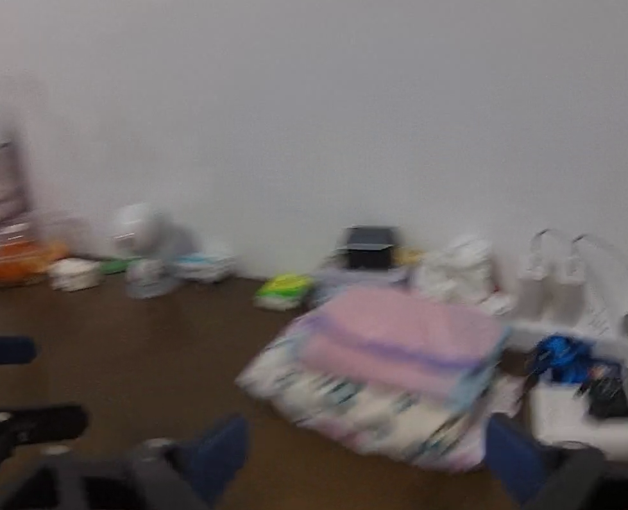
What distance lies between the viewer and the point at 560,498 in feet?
0.204

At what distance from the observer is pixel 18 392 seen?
1.500 ft

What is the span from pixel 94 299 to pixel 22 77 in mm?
466

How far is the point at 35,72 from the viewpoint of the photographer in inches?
27.87

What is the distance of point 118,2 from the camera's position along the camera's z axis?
0.577 metres

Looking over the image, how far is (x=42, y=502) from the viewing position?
2.69 inches

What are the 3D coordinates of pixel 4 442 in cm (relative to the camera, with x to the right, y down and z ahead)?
(-13.4, 7.3, 16.0)

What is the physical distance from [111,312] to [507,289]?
19.36 inches

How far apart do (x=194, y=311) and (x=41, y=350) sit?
212 millimetres

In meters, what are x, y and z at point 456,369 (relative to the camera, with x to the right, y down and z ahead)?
(0.097, 0.078, 0.310)

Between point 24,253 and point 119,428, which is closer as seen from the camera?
point 119,428

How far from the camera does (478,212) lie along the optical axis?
0.486m

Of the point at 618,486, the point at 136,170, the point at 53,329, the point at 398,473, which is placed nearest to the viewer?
the point at 618,486

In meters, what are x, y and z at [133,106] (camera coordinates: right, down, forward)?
(-0.265, -0.218, 0.641)

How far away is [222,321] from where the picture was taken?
0.556 m

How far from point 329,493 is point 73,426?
19.7 cm

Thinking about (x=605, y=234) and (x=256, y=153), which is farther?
(x=256, y=153)

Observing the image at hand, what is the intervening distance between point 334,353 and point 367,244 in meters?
0.190

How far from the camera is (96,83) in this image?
0.654m

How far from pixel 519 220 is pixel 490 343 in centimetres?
18.6

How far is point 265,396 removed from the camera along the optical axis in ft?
1.344

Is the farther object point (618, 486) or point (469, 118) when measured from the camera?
point (469, 118)

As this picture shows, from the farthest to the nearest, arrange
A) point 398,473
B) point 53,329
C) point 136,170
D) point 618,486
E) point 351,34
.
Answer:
point 136,170, point 53,329, point 351,34, point 398,473, point 618,486
